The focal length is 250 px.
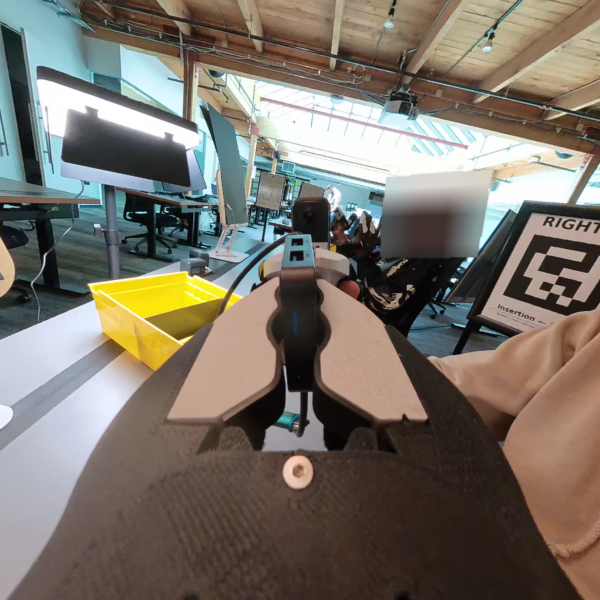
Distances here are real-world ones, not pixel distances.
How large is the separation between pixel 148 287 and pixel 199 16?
5.74 m

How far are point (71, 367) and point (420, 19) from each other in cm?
493.0

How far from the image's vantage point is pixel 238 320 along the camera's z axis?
9.6 centimetres

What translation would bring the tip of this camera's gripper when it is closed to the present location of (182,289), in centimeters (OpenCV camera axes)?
(-30.1, -1.8, 50.4)

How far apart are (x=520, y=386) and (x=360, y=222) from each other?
836mm

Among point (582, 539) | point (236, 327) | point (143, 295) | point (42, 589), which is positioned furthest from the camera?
point (143, 295)

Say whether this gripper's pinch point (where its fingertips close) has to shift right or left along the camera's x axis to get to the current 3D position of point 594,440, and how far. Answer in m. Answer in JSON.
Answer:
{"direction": "right", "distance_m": 0.294}

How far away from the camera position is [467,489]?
0.05m

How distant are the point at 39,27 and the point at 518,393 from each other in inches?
263.54

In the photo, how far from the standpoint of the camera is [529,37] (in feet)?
9.96

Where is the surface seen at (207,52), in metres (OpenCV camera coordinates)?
(-1.555, -4.174, 4.238)

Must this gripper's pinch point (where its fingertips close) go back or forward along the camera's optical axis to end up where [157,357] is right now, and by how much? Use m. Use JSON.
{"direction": "forward", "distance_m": 0.275}

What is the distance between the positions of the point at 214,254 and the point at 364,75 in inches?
189.77

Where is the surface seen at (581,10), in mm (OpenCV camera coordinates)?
(2858, -2944, 2560)

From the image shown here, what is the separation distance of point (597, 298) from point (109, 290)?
3.216 feet

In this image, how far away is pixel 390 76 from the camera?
4.17m

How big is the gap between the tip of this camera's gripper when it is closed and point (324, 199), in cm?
17.3

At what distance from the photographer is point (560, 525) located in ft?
0.82

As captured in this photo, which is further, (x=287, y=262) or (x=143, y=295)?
(x=143, y=295)

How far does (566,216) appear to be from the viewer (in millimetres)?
539

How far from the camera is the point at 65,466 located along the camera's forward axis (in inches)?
11.15

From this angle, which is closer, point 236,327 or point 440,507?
point 440,507

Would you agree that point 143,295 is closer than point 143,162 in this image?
No

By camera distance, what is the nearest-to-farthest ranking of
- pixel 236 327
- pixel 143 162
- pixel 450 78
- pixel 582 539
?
1. pixel 236 327
2. pixel 582 539
3. pixel 143 162
4. pixel 450 78

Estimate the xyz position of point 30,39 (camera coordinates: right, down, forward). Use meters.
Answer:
(-3.839, -3.718, 3.589)

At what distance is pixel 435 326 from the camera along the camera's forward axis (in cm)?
306.3

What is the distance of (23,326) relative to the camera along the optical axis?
153.1 centimetres
